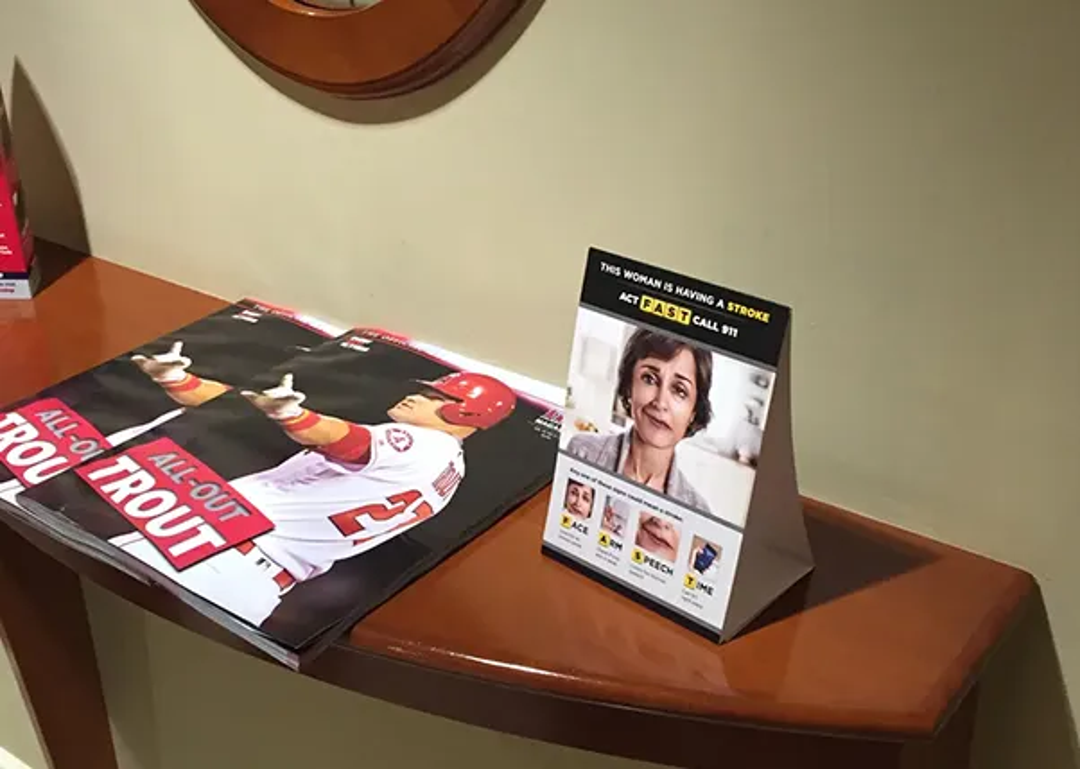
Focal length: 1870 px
### What's the z-distance of the magazine at (314, 484) from the camera?
approximately 1.189 m

### is the tabletop tent card thinner than 0.1 m across
(yes/no)
no

### Checking: how far is the tabletop tent card from my camera right now?
approximately 1.068 m

### Whats the length of the tabletop tent card
approximately 0.212 m

### Can u tell how long the magazine at (314, 484) is
approximately 0.321 m

